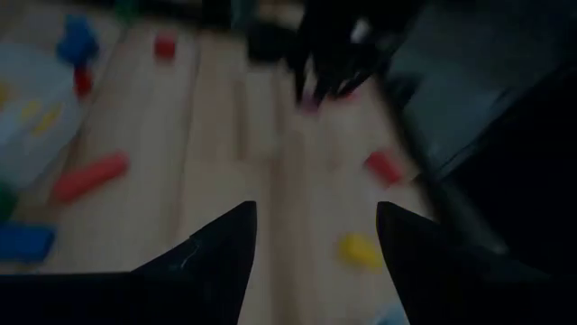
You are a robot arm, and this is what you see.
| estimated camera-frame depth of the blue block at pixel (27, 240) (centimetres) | 28 |
